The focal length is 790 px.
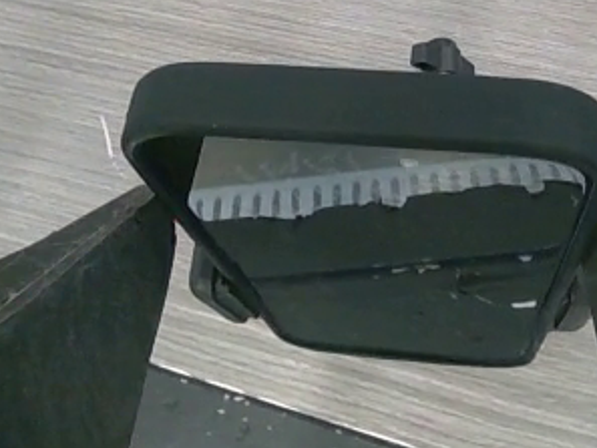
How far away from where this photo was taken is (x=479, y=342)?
7.81 inches

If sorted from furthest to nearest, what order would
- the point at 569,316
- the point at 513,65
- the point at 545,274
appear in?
1. the point at 513,65
2. the point at 569,316
3. the point at 545,274

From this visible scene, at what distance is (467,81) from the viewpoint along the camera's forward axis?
106 millimetres

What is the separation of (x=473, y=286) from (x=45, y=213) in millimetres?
307

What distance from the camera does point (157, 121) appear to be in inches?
4.52

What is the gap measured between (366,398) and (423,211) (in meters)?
0.245

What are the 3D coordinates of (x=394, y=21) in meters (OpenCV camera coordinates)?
(0.048, -0.101, 0.383)

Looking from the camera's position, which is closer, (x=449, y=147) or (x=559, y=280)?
(x=449, y=147)

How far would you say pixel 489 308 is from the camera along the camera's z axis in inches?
6.81

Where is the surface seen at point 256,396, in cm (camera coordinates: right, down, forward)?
(-1.8, 7.8, 37.8)

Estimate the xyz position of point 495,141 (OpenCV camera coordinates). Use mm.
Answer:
(26, -11, 102)

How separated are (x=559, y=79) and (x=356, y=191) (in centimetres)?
26.2

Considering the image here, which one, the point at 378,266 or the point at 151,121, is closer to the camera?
the point at 151,121

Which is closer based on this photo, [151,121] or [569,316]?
[151,121]

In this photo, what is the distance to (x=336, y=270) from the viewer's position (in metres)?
0.163

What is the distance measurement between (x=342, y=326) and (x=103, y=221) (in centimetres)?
8.5

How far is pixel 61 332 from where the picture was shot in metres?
0.108

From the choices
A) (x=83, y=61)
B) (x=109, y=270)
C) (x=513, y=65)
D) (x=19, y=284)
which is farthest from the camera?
(x=83, y=61)

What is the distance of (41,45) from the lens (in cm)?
43.6

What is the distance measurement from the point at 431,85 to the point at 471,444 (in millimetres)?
274

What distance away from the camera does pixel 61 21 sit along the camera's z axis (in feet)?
1.427

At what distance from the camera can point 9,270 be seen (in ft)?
0.357

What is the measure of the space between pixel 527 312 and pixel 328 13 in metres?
0.257
